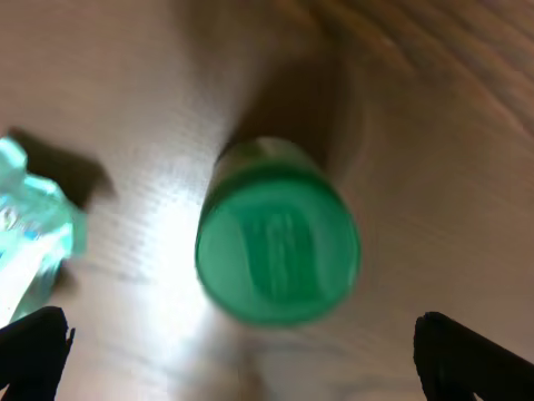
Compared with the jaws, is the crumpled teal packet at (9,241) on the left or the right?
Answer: Left.
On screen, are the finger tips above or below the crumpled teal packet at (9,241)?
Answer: Below.
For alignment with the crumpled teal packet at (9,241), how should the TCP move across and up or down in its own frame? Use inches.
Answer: 4.7 inches left and 1.1 inches down.
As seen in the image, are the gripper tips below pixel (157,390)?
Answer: No.
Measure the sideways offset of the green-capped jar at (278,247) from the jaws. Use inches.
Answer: 0.6 inches right.
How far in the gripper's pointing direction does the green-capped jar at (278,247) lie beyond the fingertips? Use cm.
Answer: 4.9 centimeters.
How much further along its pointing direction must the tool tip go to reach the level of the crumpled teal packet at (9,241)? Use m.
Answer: 0.087 meters.
